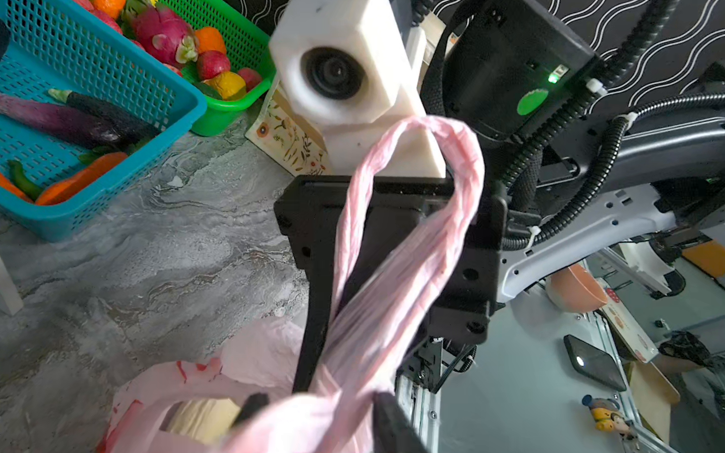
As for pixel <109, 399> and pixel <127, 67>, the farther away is pixel <127, 67>.
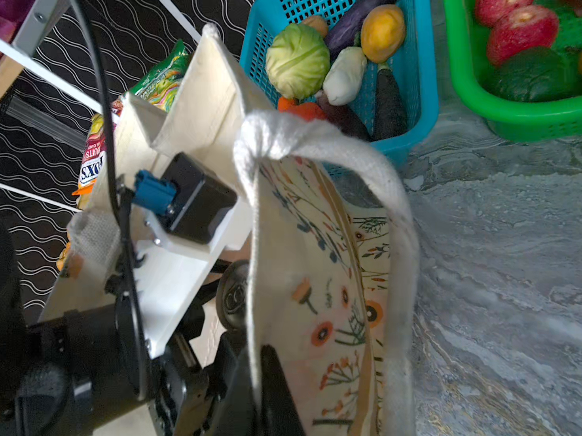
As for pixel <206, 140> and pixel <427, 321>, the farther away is pixel <427, 321>.
